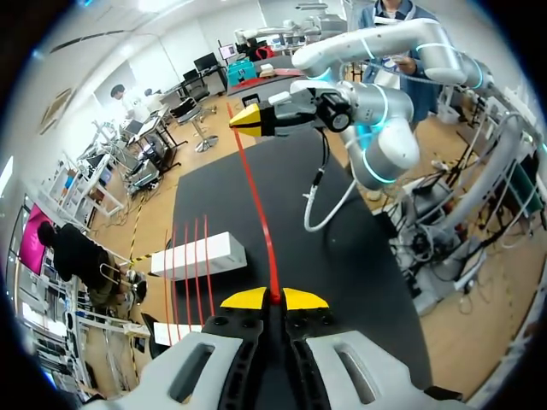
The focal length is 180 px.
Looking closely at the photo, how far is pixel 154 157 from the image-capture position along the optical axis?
2.188m

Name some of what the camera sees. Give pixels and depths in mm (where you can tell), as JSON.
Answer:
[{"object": "tape", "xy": [259, 205]}, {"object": "table", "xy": [350, 248], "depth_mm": 456}]

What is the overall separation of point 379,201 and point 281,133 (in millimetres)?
1384

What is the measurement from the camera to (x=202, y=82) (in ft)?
9.496

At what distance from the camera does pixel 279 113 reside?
0.781 feet

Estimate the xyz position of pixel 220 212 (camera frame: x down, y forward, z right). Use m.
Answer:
(0.004, 0.621, -0.204)

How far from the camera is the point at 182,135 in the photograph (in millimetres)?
2915

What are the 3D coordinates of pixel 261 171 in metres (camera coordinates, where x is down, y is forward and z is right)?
(-0.154, 0.684, -0.063)

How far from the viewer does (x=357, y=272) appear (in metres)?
0.416

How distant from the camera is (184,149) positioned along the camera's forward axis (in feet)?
8.454

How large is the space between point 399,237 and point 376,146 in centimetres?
101.1

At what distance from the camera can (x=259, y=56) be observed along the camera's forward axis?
2296mm

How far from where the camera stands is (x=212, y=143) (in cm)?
238.5

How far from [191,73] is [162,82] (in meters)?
1.111

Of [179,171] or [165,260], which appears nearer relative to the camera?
[165,260]

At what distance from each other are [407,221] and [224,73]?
456.7cm

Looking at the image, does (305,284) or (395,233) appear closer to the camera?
(305,284)

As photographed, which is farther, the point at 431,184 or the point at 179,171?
the point at 179,171
